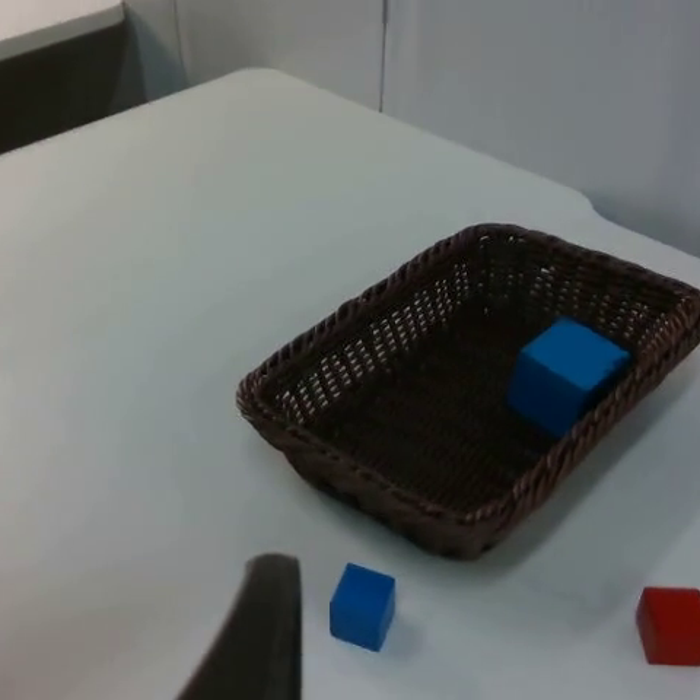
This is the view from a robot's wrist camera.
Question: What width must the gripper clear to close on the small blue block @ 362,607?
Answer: Approximately 3.4 centimetres.

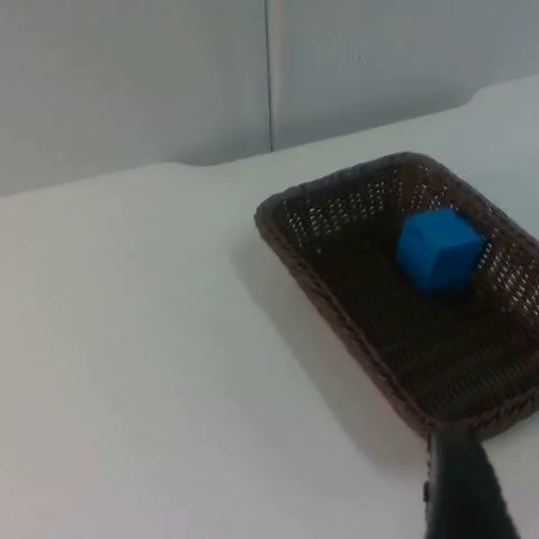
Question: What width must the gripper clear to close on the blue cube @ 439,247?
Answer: Approximately 8.1 centimetres.

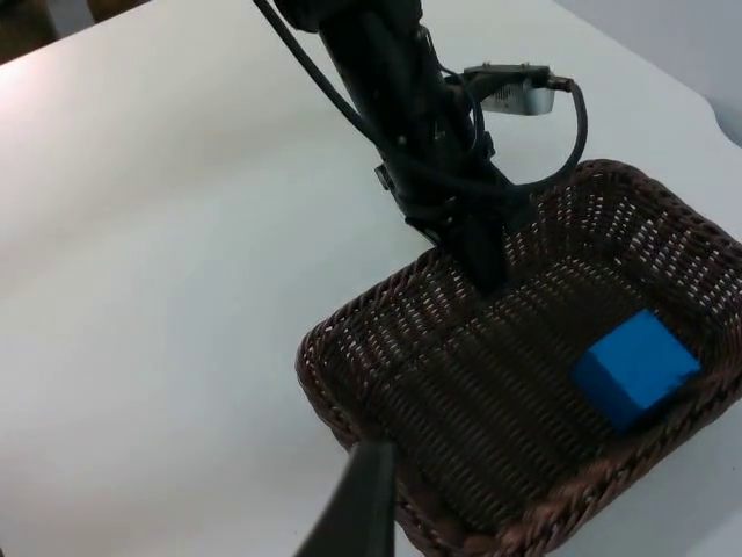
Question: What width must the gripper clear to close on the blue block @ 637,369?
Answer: Approximately 6.7 centimetres.

